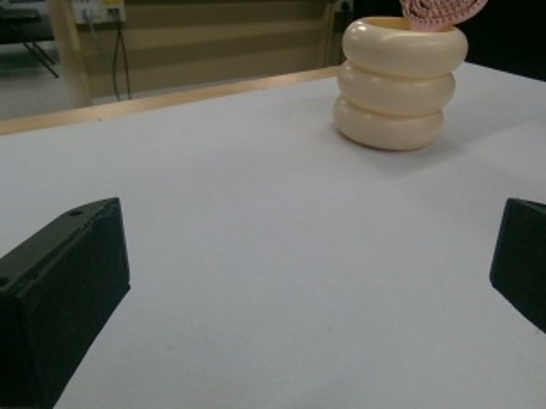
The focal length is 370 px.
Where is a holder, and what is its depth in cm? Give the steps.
Pixel: (398, 82)
Endpoints: (339, 75), (453, 92)
Span in the image = √((453 − 339)² + (92 − 75)²) = 115 px
True span ≈ 9.8 cm
Distance = focal length × true span / span in the image = 370 × 9.8 / 115 = 31.5 cm
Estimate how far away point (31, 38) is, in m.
2.568
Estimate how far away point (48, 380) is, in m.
0.063
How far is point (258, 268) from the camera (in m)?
0.207
